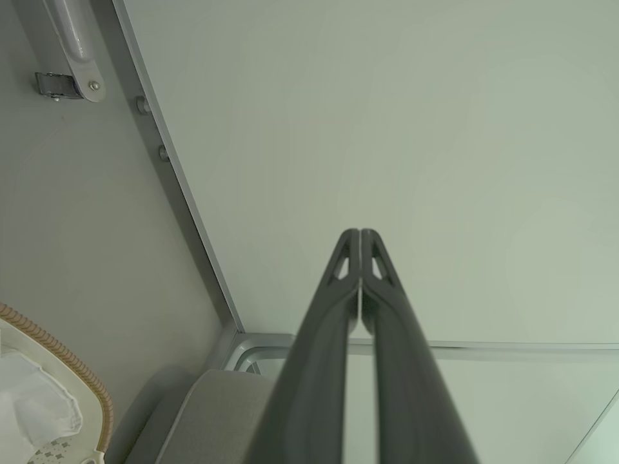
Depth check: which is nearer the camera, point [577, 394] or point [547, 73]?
Point [547, 73].
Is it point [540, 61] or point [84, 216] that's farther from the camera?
Point [84, 216].
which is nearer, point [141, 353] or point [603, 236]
Point [603, 236].
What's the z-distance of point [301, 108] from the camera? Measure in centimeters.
~56.5 centimetres.
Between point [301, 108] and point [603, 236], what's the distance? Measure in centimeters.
~64.7 centimetres.
